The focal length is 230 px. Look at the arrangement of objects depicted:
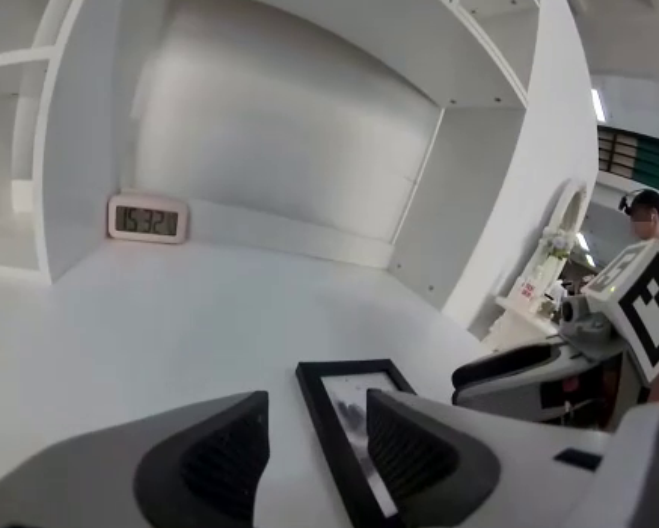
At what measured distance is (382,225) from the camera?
0.653 metres

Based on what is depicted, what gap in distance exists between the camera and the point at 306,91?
445 millimetres

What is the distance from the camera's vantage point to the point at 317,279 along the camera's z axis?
0.425 metres

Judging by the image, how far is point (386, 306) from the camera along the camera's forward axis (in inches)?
16.37

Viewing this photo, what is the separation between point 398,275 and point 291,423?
54.6cm

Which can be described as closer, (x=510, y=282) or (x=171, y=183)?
(x=171, y=183)

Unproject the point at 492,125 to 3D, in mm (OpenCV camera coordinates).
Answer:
(373, -319, 427)

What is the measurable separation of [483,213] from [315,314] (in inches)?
16.43

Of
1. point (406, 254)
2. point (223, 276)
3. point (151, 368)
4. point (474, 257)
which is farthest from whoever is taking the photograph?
point (406, 254)

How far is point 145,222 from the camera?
1.027 feet

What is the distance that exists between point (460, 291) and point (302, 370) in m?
0.458

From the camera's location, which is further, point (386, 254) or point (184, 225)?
point (386, 254)

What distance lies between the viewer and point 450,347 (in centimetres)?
35.0

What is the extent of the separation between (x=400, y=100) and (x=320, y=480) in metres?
0.726

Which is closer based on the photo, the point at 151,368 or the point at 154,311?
the point at 151,368

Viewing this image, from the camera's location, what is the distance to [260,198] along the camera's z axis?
500 mm

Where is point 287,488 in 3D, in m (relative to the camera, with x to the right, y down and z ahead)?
(-0.023, 0.134, 0.099)

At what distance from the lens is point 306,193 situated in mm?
538

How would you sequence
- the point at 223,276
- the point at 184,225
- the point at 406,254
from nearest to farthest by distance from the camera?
the point at 223,276 → the point at 184,225 → the point at 406,254

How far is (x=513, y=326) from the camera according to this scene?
0.932 meters

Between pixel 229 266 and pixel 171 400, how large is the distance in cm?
25.7

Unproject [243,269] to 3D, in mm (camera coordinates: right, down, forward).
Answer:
(-142, 8, 361)

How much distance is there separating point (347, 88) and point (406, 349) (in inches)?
22.15
